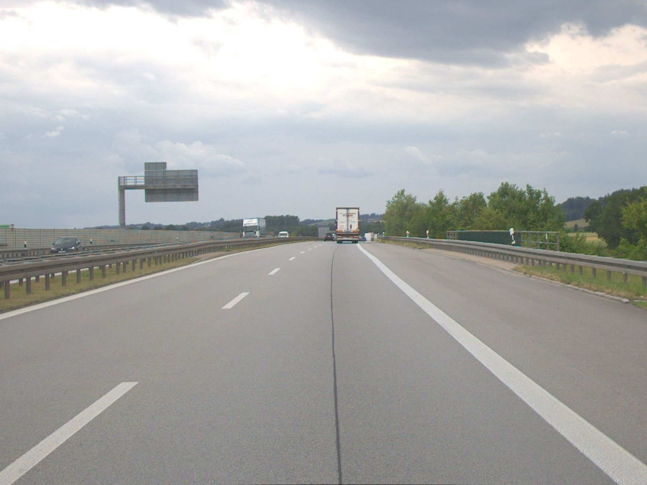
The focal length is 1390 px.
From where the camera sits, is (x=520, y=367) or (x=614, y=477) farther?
(x=520, y=367)

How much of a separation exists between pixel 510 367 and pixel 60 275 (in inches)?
770

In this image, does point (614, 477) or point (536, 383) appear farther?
point (536, 383)

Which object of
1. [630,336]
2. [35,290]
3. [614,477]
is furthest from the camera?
[35,290]

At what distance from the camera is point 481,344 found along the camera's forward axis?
17684mm

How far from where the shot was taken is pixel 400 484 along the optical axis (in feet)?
26.6

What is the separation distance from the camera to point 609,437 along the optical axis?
9.96 meters

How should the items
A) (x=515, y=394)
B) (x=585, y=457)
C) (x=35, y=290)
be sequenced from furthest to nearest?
1. (x=35, y=290)
2. (x=515, y=394)
3. (x=585, y=457)

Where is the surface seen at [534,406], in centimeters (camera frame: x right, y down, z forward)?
(178, 138, 1168)

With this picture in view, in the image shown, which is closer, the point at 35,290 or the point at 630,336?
the point at 630,336

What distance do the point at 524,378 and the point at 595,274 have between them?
2281 centimetres

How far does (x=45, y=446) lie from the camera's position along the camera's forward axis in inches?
376

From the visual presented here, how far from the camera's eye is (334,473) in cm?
848

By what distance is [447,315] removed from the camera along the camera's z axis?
22872 millimetres

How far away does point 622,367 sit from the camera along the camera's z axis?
1486cm

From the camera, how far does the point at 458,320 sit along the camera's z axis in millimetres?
21728

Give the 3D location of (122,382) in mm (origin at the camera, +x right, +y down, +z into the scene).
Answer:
(-1946, 1350, 13430)

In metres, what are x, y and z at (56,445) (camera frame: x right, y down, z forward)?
(-1.84, 1.40, 9.61)

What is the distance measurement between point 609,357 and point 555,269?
76.5 feet

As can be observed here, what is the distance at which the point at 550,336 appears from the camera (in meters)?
19.0

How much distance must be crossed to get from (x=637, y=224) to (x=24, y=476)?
124ft

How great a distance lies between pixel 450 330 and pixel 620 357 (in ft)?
13.6

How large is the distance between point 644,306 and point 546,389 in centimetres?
1281
